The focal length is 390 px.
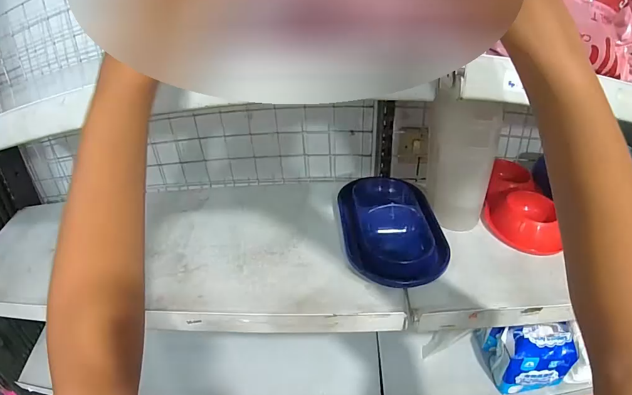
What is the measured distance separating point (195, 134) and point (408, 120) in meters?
0.431

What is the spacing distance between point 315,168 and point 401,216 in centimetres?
30.3

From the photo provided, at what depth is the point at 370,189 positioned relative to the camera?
639 millimetres

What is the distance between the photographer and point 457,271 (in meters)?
0.509

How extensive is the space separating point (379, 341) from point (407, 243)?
1.079 feet

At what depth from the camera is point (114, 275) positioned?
0.191 meters

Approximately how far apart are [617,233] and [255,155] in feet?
2.221

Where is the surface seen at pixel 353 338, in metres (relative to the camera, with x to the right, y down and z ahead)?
(0.078, 0.288, 0.752)

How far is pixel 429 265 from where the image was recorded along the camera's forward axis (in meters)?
0.509

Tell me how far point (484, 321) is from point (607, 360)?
0.251m

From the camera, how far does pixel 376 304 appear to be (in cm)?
47.2

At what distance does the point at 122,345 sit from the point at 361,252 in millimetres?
378

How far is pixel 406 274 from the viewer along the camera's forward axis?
506mm

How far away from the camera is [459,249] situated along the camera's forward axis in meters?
0.557

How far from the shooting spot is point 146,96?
0.195m

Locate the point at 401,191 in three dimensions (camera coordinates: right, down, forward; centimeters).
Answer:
(14.2, -1.2, 63.5)

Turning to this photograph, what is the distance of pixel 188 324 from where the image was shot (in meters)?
0.451

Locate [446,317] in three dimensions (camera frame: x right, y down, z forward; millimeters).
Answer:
(163, 145, 444)
